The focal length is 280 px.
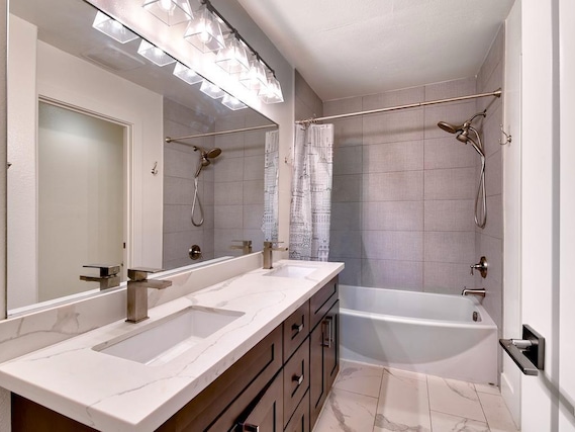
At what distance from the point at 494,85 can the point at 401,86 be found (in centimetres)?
90

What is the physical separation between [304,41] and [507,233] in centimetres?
195

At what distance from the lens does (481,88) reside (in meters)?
2.40

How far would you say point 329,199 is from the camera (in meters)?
2.46

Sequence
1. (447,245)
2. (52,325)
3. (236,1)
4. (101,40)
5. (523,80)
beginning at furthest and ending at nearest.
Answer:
1. (447,245)
2. (236,1)
3. (101,40)
4. (52,325)
5. (523,80)

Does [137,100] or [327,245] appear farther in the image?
[327,245]

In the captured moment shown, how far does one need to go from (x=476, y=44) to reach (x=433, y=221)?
1.51m

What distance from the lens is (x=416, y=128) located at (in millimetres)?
2764

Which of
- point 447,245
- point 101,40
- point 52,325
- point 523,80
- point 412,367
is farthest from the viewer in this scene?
point 447,245

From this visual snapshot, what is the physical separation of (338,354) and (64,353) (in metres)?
1.76

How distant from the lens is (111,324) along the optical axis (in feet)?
3.09

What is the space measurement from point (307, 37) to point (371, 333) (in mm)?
2305

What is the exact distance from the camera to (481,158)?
232 centimetres

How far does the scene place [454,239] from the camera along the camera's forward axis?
2.62 metres

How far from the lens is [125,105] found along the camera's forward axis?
43.5 inches

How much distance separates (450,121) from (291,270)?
2127 millimetres

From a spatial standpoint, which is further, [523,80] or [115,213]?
[115,213]

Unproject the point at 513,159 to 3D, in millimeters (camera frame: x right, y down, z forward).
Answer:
(1405, -351, 1666)

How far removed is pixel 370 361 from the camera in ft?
7.34

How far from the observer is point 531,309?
588 mm

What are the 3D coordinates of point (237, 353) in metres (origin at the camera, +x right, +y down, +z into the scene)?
(-0.13, 0.38, 0.76)

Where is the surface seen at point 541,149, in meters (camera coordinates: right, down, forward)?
(0.51, -0.13, 0.54)

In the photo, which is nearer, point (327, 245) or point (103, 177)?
point (103, 177)
